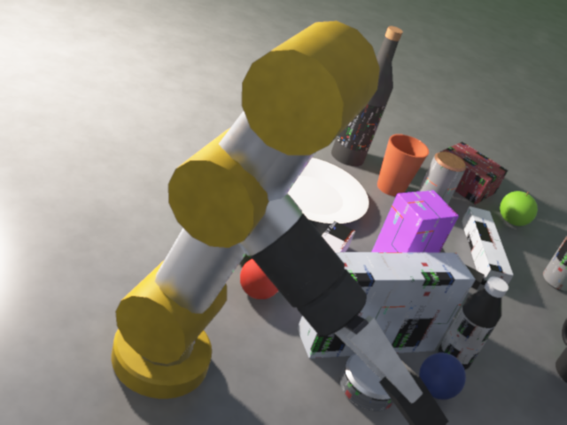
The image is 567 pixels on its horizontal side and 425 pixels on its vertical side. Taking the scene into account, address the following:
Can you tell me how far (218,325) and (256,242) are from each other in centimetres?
33.8

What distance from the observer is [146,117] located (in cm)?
143.2

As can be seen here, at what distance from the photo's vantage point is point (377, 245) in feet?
3.622

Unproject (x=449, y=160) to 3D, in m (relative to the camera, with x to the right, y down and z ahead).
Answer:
(0.328, -0.102, 1.366)

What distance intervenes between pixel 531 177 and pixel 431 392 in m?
0.865

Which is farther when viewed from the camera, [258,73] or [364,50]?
[364,50]

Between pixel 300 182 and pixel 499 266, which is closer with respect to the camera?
pixel 499 266

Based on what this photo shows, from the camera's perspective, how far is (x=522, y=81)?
2.212 meters

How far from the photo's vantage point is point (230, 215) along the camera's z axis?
2.269 ft

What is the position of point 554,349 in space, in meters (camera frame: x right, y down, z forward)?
(0.462, 0.234, 1.180)

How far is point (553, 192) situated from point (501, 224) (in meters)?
0.266

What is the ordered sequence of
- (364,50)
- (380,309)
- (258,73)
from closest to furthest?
(258,73)
(364,50)
(380,309)

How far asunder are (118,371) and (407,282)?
0.407 metres

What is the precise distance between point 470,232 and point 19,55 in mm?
1026

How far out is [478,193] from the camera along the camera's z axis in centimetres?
148.8

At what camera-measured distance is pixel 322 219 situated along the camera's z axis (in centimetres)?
128.0

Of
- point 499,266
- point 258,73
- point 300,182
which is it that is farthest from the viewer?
point 300,182

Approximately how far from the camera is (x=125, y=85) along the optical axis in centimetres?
151.4

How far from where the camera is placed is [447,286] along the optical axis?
99.9 centimetres

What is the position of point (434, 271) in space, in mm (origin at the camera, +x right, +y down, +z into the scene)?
(218, 85, 996)

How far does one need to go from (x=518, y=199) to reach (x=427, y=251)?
1.522 feet

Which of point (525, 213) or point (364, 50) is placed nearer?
point (364, 50)

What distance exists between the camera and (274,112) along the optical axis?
0.626 meters
